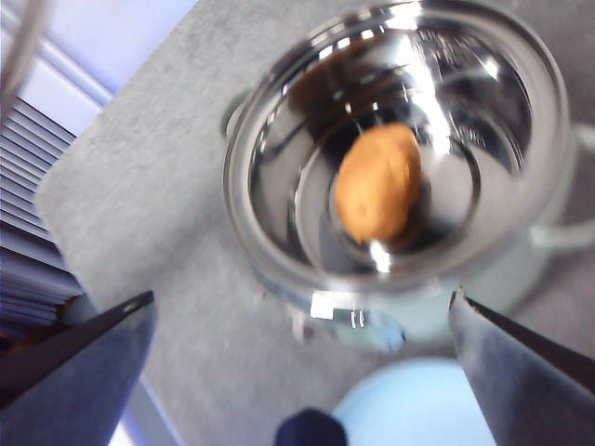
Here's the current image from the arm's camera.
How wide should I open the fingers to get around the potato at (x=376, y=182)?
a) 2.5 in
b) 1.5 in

a) 2.5 in

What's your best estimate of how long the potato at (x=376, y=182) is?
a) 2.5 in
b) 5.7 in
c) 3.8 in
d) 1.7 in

c) 3.8 in

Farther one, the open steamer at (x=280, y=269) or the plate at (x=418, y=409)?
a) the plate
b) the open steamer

a) the plate

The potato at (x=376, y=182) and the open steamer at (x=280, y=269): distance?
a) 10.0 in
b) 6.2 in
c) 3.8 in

c) 3.8 in

